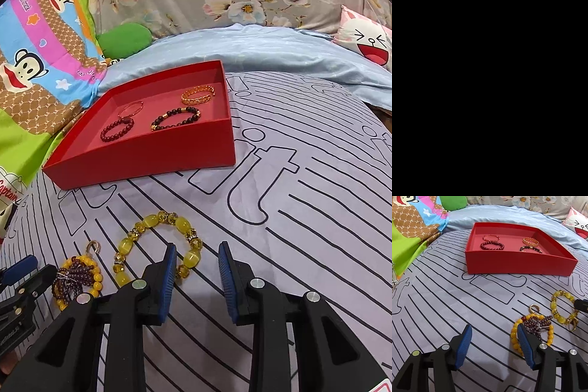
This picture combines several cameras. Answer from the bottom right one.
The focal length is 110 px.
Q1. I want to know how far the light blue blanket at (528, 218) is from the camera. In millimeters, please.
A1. Around 572 millimeters.

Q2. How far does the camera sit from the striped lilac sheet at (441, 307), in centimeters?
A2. Around 14.9 centimeters.

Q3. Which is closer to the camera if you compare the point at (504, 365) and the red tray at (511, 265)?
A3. The point at (504, 365).

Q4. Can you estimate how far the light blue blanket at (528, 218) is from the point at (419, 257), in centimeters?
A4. Around 71.0 centimeters.

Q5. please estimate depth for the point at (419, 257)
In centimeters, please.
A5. Around 24.6 centimeters.

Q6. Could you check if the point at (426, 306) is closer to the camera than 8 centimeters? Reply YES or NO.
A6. NO.

